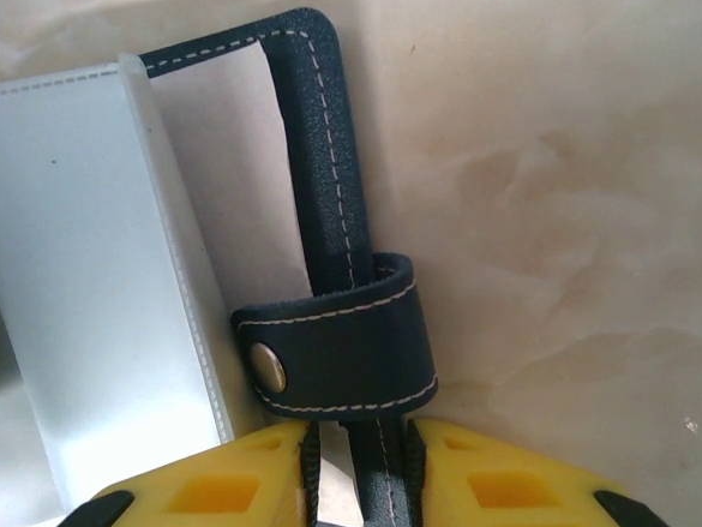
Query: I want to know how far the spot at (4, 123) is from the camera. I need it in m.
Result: 0.076 m.
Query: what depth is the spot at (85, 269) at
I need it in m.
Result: Estimated at 0.080 m.
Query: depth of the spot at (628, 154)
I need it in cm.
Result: Around 6.8 cm.
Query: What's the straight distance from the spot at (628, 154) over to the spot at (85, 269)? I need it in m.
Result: 0.088 m or so.
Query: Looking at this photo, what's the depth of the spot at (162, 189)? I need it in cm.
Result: I'd estimate 7.5 cm.
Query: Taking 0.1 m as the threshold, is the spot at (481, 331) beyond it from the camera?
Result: no
